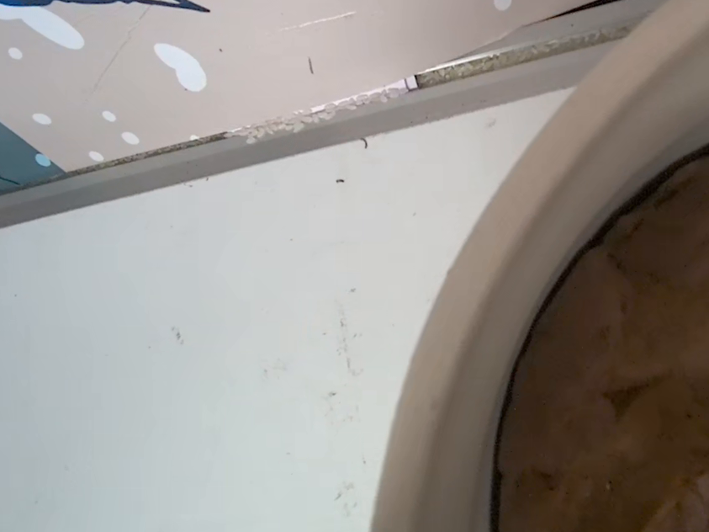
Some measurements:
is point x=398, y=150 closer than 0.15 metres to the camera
no
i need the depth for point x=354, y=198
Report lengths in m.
0.282 metres
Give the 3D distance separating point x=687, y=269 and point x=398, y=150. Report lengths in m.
0.177 metres
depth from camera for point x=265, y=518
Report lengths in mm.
276 millimetres
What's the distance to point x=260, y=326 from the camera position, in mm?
292 millimetres
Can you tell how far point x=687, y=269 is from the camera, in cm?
11.6 centimetres
